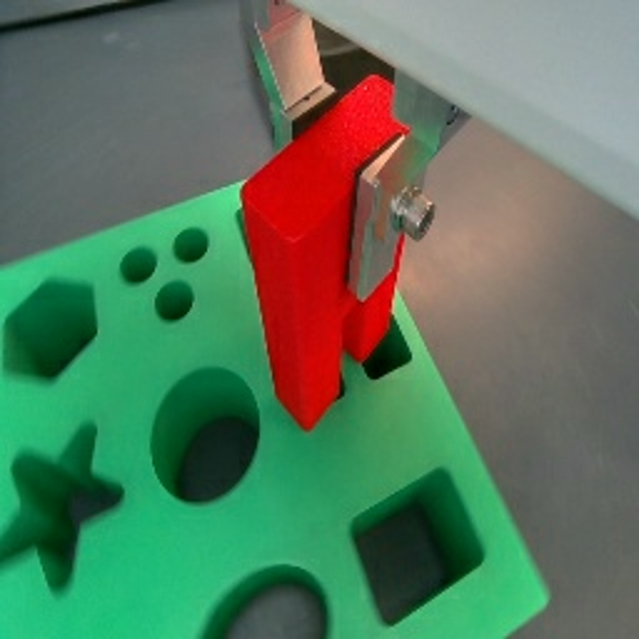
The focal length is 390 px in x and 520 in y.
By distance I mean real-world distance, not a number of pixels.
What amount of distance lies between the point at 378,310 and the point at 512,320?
14.7 cm

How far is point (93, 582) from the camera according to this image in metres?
0.160

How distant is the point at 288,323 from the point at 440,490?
0.115 metres

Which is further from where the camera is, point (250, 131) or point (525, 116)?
point (250, 131)

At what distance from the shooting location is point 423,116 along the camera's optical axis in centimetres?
10.0

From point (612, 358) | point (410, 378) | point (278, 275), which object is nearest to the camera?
point (278, 275)

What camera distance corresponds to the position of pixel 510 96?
0.212 ft

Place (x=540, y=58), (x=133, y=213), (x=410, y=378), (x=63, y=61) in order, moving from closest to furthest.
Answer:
(x=540, y=58), (x=410, y=378), (x=133, y=213), (x=63, y=61)

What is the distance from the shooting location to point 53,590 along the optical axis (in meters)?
0.161

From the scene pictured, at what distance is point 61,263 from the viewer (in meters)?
0.229

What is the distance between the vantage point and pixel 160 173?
332mm

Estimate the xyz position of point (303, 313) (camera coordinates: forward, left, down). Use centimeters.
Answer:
(12.9, 0.3, -0.2)

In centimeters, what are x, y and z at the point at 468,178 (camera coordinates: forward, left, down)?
(33.7, -13.5, -9.3)

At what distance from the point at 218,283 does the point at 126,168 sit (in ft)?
0.567

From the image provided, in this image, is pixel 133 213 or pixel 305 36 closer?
pixel 305 36

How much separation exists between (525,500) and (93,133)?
404 mm

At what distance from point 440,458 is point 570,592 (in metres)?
0.100

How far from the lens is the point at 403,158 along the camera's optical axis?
0.111 m

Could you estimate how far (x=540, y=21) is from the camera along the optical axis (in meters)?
0.061

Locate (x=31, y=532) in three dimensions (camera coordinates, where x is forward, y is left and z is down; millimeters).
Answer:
(181, 132, 74)

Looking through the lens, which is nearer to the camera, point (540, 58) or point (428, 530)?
point (540, 58)

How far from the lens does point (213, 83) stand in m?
0.386

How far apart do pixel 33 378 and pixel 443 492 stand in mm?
235
